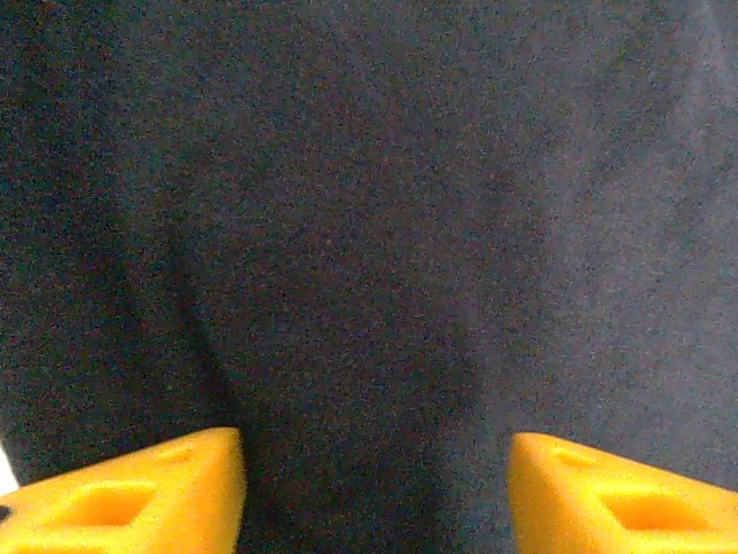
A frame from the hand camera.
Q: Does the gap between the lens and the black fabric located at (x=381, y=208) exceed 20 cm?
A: no
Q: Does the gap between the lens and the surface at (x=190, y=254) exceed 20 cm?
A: no
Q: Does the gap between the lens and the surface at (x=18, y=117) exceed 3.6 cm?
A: yes
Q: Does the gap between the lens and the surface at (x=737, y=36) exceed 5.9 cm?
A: yes
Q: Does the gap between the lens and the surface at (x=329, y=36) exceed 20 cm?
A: no
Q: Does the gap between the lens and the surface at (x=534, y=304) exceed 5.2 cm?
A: yes
